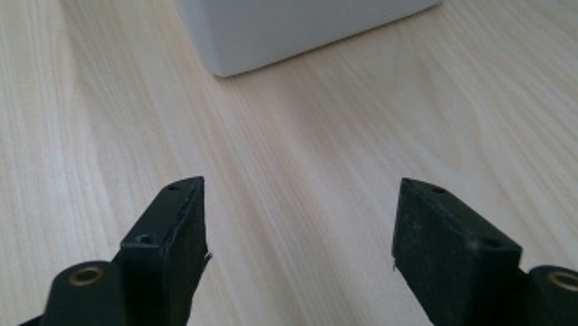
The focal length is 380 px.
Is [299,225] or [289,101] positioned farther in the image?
[289,101]

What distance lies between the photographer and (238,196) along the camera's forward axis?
0.630 feet

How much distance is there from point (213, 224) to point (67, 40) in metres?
0.154

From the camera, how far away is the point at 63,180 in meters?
0.194

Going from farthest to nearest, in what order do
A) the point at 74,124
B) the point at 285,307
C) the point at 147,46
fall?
the point at 147,46 > the point at 74,124 > the point at 285,307

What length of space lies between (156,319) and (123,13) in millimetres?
226

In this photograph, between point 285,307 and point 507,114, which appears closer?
point 285,307

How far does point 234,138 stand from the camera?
205mm

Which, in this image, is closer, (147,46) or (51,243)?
(51,243)

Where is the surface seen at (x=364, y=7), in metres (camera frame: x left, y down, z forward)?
(-0.039, -0.082, 0.207)

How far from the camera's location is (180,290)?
77 millimetres

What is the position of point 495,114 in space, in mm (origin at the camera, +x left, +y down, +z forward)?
(-110, -26, 212)

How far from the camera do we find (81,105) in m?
0.212

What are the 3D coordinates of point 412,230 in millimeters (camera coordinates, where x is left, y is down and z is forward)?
(-30, 17, 94)

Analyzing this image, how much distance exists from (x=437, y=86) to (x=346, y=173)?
0.246ft

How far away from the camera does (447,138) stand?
206 mm

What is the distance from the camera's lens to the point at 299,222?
18.7cm

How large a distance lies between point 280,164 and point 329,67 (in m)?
0.068

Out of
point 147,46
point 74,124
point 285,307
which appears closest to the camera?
point 285,307

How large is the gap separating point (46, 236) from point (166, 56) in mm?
121

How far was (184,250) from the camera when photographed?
80 millimetres

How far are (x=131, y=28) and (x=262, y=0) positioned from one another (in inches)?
4.24

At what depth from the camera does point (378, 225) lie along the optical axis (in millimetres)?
187
